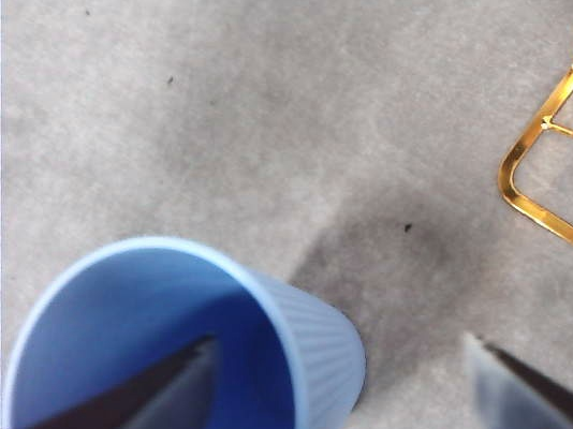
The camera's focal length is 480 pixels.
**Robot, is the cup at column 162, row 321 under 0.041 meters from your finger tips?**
no

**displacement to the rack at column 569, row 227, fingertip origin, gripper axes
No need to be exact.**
right by 0.08 meters; up by 0.01 meters; forward by 0.06 meters

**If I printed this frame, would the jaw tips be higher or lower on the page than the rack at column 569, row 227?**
lower

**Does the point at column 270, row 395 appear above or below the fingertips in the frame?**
below

